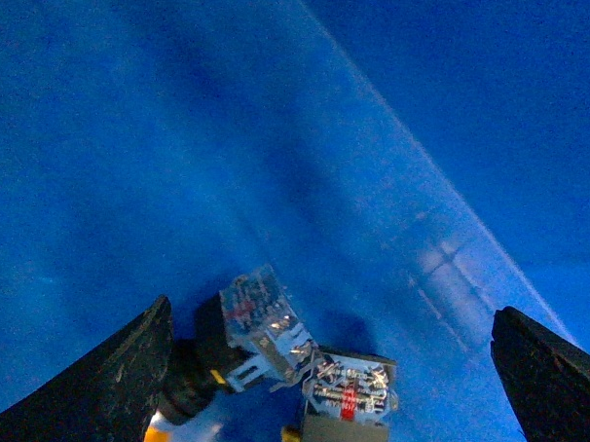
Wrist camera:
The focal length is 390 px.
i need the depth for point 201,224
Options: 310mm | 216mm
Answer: 216mm
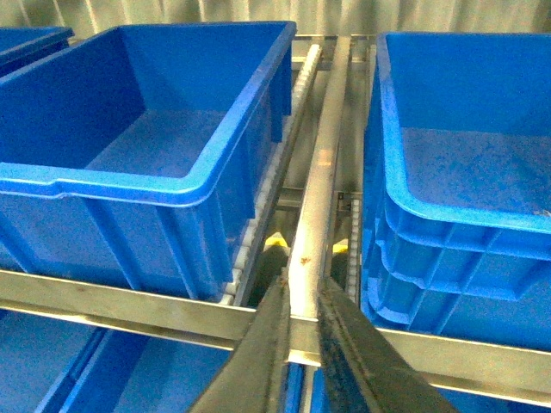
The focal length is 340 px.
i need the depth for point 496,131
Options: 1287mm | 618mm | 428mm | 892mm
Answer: 618mm
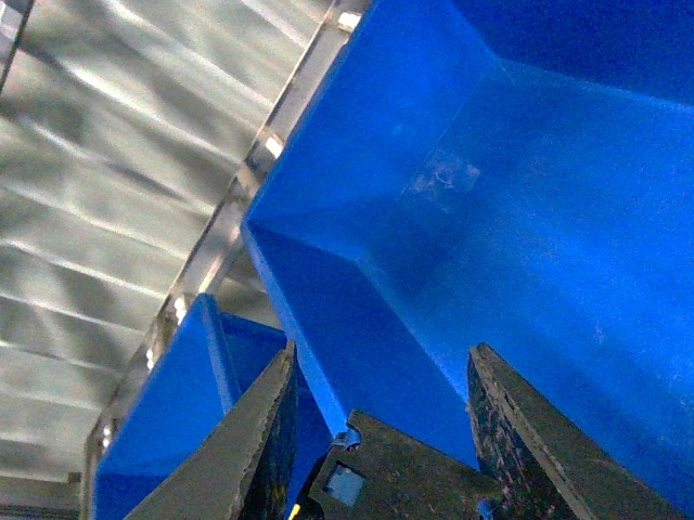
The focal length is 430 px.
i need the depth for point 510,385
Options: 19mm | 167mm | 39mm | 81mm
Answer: 81mm
